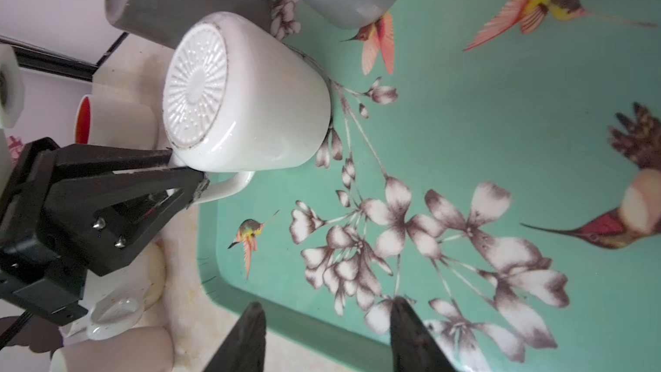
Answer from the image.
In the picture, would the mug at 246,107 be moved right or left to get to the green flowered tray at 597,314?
right
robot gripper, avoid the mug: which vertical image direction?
down
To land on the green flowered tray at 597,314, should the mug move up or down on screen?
down
